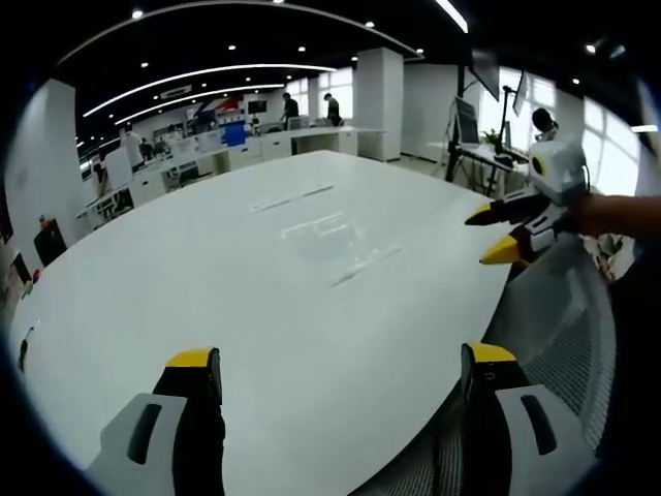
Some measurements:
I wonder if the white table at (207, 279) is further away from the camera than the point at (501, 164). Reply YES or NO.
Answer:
NO
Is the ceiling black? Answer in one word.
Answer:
Yes
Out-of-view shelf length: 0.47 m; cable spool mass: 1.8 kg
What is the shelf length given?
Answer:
0.47 m
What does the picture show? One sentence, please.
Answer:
A wide-angle view from a gripper over a white table with a clear, flat item and two thin strips on it, in a bright office.
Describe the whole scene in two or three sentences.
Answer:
A large white table fills the middle of a fisheye view, with a transparent flat item and two thin pale strips lying on it. Yellow-tipped gripper fingers show at the bottom, and a person's arm with another yellow-tipped gripper reaches in from the right. Behind is an office with a black ceiling, strip lights, desks, monitors and a few people.
